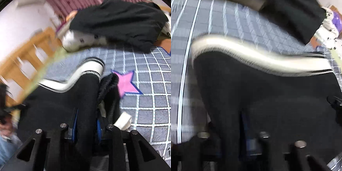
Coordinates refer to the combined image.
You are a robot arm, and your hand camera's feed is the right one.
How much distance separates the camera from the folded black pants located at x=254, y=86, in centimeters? It's about 15.2 centimeters away.
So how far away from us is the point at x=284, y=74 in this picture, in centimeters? 19.5 centimeters from the camera.
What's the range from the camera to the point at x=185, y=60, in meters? Estimated at 0.180 meters.
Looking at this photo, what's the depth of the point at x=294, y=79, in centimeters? The depth is 20.2 centimeters.
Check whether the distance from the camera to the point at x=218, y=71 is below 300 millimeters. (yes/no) yes
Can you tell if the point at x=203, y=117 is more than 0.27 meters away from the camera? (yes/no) no
